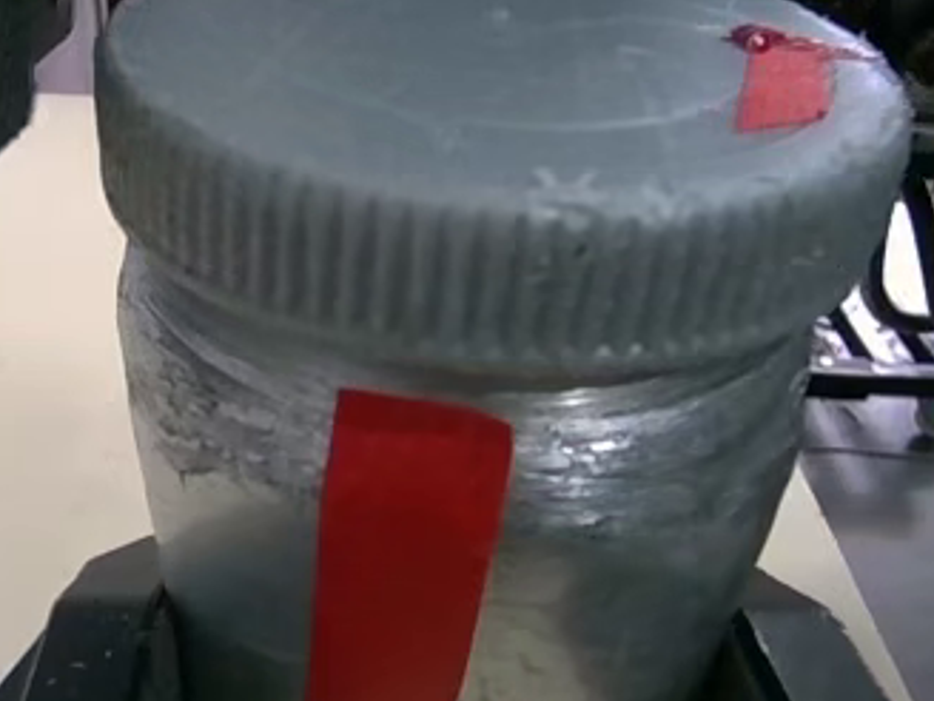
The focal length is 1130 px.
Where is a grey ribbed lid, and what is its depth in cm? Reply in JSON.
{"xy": [442, 149], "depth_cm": 5.6}
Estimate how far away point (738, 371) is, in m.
0.062
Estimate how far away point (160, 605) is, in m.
0.078
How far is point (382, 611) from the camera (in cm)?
6.5
